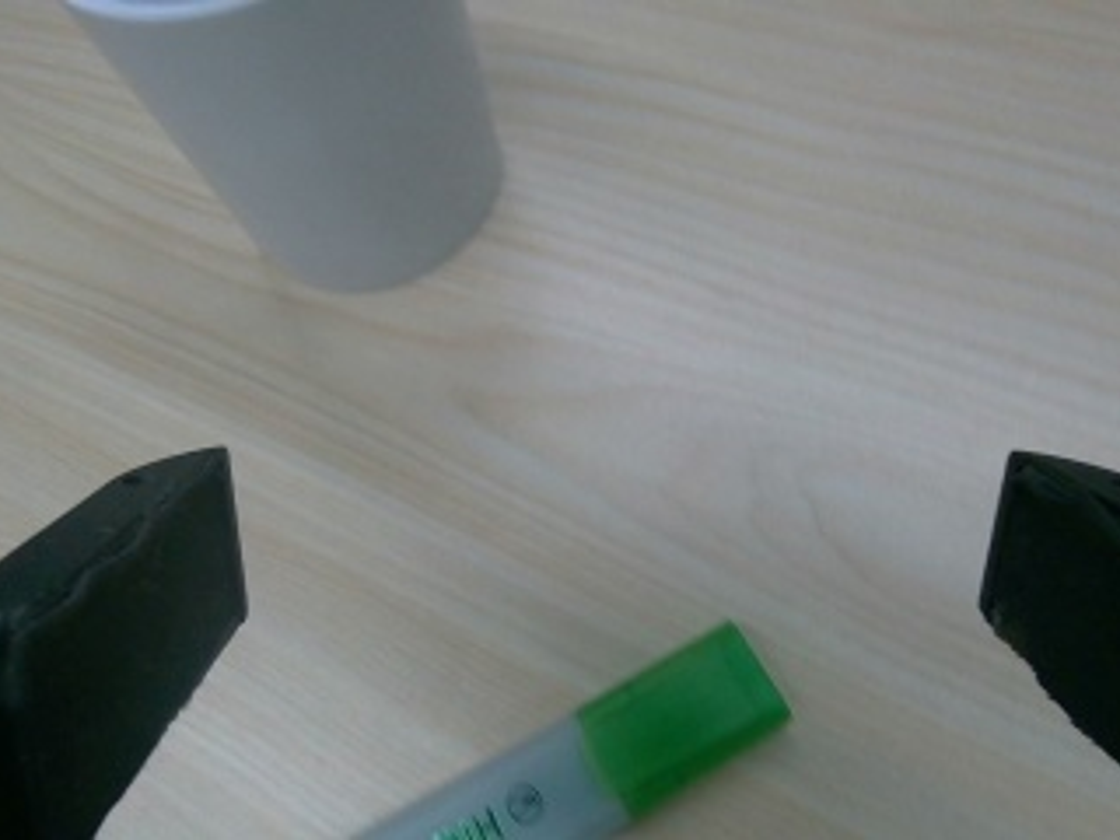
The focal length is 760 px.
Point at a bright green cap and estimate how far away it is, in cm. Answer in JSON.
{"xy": [698, 705], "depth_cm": 15.7}
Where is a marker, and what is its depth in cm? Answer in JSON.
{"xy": [582, 778], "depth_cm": 15.4}
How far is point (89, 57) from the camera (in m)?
0.29
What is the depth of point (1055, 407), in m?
0.18
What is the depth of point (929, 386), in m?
0.19
